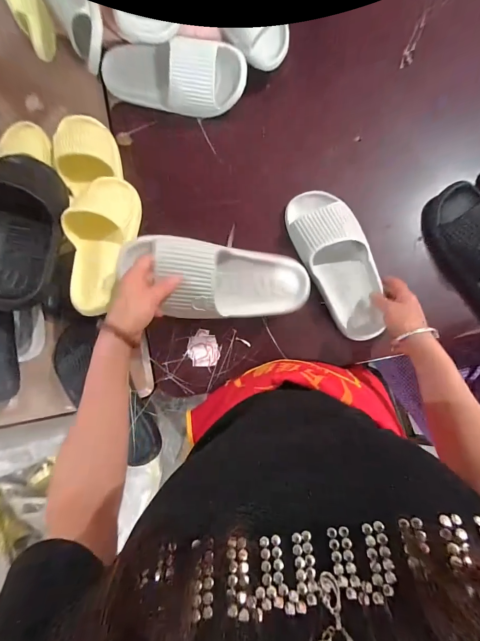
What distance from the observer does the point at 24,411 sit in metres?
0.564

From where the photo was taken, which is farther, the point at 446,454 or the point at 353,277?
the point at 353,277

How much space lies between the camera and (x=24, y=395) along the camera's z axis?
1.821 feet

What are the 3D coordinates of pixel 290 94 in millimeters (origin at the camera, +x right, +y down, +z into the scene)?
(91, -410, 547)

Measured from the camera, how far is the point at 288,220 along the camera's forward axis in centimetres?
54.3

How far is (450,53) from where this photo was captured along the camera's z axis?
567 millimetres

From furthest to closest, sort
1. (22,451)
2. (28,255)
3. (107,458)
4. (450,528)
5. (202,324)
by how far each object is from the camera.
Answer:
1. (22,451)
2. (202,324)
3. (28,255)
4. (107,458)
5. (450,528)

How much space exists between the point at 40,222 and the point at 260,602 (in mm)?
507

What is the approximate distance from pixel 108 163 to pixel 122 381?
41.1 cm

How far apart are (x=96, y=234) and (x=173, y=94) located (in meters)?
0.282

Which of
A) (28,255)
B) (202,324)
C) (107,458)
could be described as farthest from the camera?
(202,324)

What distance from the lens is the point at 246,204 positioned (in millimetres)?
578

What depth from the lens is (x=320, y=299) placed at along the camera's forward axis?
53.6cm

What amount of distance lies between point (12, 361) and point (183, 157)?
46.8cm

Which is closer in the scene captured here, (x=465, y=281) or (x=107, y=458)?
(x=107, y=458)

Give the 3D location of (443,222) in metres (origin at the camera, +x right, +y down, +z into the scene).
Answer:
(0.349, -0.169, 0.517)

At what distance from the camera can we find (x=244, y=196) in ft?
1.897

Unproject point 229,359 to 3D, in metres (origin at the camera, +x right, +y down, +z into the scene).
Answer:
(-0.019, 0.069, 0.540)

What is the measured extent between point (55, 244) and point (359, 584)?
0.519m

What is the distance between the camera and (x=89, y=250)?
0.478 metres

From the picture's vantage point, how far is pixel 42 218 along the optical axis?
0.440 meters

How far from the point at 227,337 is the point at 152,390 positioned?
0.542 ft

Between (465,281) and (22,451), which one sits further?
(22,451)
